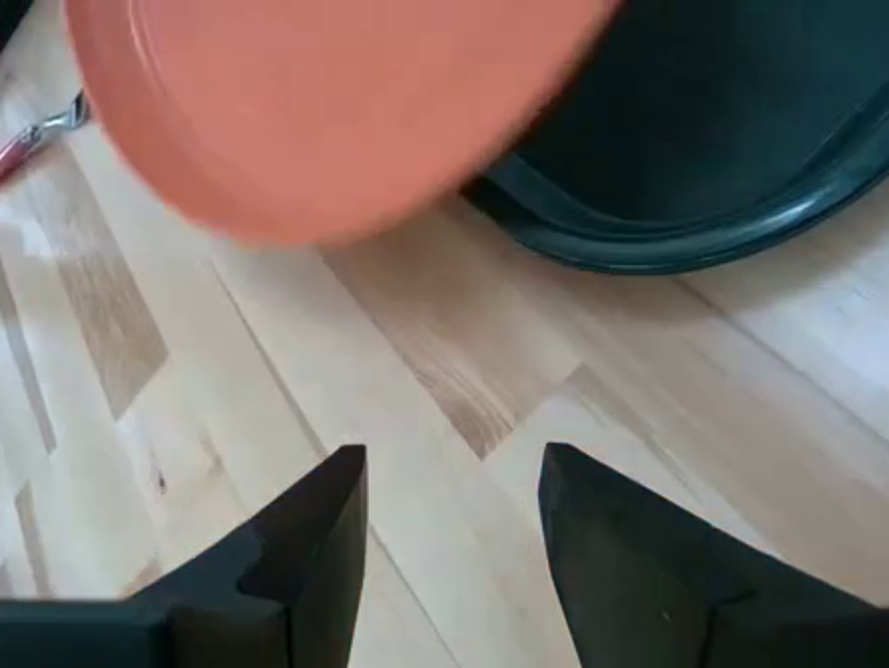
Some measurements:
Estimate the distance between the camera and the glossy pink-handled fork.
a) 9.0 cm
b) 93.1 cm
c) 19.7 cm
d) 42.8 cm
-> d)
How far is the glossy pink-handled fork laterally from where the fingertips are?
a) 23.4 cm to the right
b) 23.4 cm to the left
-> b)
